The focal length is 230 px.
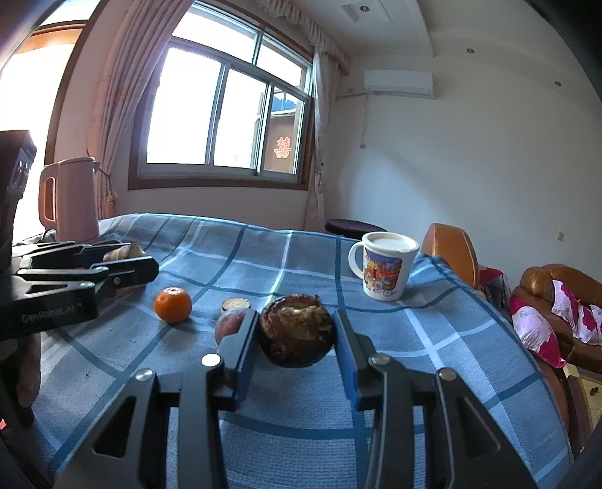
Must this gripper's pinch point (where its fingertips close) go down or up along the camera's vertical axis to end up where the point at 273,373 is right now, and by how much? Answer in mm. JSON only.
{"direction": "down", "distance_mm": 71}

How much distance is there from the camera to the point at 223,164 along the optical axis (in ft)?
5.48

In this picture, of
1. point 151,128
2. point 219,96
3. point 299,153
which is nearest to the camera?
point 151,128

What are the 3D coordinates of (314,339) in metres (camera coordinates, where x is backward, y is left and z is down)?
(-0.103, -0.010, 0.038)

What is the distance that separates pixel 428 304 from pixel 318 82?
8.108 ft

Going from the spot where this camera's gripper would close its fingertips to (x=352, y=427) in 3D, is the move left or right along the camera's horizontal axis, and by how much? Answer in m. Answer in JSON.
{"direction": "right", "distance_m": 0.045}

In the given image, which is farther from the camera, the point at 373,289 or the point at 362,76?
the point at 362,76

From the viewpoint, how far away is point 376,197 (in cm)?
238.3

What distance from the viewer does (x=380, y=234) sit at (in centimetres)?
39.3

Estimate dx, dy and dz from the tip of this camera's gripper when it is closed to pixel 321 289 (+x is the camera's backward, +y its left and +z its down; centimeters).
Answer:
(-25.1, -4.4, 1.6)

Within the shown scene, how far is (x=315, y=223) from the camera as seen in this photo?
2571 mm

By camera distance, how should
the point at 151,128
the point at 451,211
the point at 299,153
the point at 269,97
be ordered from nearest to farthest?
the point at 151,128
the point at 269,97
the point at 451,211
the point at 299,153

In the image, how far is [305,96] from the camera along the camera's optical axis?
2040mm

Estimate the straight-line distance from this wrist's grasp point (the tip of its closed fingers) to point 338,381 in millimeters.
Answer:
110

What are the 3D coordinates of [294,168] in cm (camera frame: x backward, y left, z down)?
(-237.2, -0.9, -96.7)

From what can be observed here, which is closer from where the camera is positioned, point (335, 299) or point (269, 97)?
point (335, 299)

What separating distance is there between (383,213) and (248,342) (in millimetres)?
2549

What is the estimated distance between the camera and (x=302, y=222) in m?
2.60

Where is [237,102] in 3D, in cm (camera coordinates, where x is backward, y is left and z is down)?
(-154.2, 46.2, -127.0)

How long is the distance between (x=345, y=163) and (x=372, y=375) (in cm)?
274.4

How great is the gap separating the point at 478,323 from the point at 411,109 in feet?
8.52

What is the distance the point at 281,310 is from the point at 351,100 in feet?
9.65

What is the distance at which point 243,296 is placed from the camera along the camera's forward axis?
32.5cm

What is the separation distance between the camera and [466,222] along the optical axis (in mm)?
1835

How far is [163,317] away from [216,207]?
151.5 cm

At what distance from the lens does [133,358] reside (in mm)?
170
